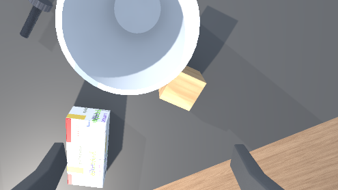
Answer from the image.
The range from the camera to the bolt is 7.9 inches.
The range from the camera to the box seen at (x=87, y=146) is 9.5 inches.
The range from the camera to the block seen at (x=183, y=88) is 8.1 inches.
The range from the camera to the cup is 8.2 inches.
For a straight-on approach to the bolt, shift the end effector 3.9 inches left and 2.9 inches up.
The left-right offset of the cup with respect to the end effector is 0.8 inches left.
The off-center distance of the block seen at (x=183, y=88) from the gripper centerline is 1.3 inches right.
